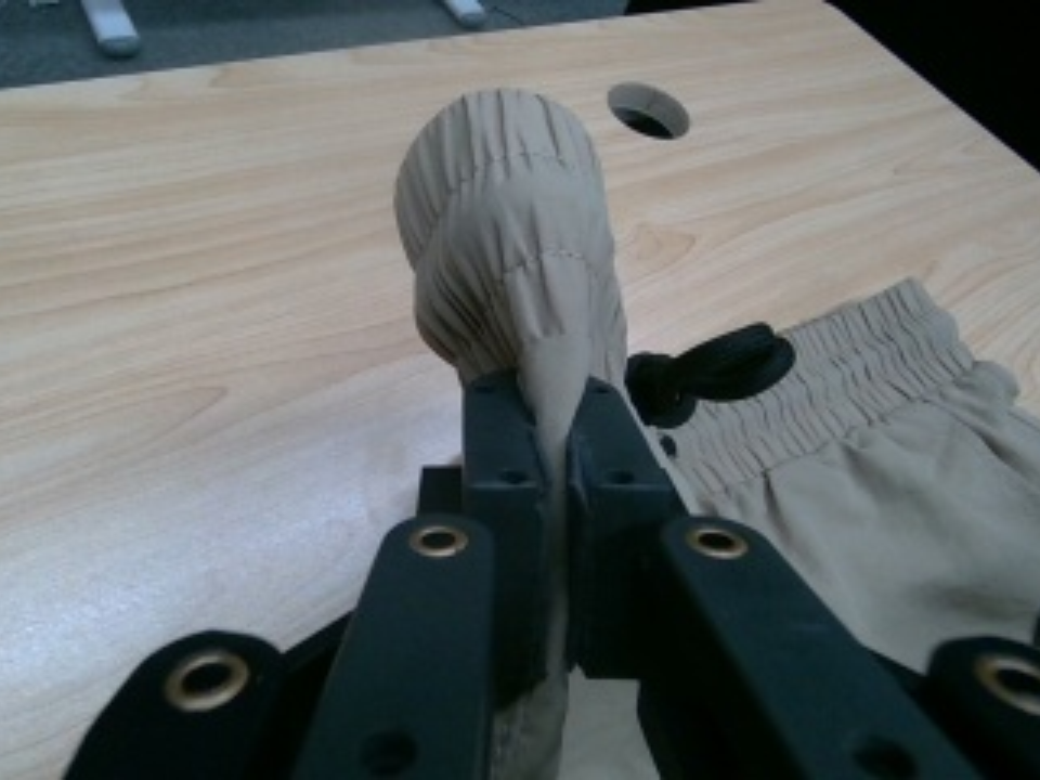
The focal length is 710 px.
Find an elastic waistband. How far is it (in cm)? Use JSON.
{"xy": [882, 352], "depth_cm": 31.7}
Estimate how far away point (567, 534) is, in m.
0.088
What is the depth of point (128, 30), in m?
1.263
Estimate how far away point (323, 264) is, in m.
0.283
